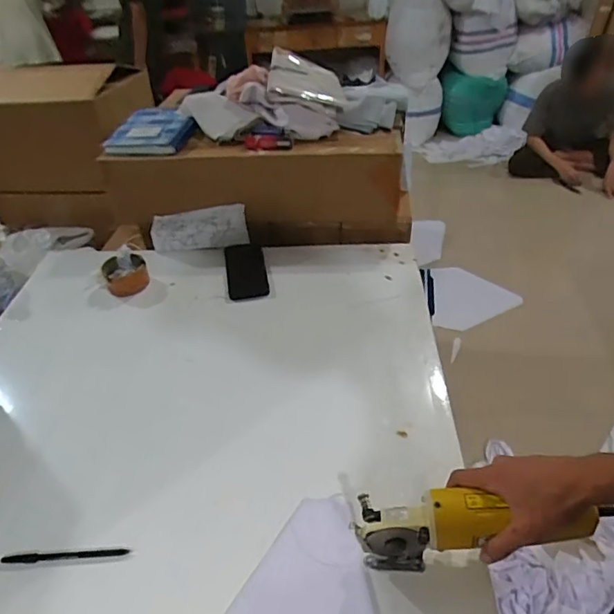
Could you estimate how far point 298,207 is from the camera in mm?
1049

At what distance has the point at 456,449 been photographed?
2.223 feet

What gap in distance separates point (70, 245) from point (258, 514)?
1165 mm

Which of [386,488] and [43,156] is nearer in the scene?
[386,488]

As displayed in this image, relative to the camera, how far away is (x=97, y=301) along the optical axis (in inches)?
38.37

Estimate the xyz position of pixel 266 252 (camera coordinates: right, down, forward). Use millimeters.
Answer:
(-85, -114, 1062)

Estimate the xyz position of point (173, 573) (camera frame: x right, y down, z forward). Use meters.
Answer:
(-0.151, 0.303, 0.573)

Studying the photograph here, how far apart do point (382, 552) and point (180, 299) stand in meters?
0.590

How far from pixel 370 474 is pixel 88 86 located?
1.352 meters

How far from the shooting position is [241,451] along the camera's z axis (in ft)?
2.264

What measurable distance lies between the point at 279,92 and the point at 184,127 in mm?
229

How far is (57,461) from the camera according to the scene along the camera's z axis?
2.245ft

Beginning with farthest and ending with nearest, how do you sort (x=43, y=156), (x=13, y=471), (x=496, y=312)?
(x=496, y=312)
(x=43, y=156)
(x=13, y=471)

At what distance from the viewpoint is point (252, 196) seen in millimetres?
1041

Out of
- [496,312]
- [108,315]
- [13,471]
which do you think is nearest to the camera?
[13,471]

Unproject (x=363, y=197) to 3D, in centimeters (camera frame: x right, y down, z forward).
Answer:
(11.5, -22.3, 102.7)

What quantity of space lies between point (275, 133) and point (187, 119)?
0.787 ft

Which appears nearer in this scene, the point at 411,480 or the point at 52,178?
the point at 411,480

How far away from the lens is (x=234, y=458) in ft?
2.241

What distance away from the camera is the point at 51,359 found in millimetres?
842

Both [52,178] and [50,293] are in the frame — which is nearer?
[50,293]

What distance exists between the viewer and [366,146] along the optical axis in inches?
39.83

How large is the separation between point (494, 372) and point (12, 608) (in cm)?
172.0
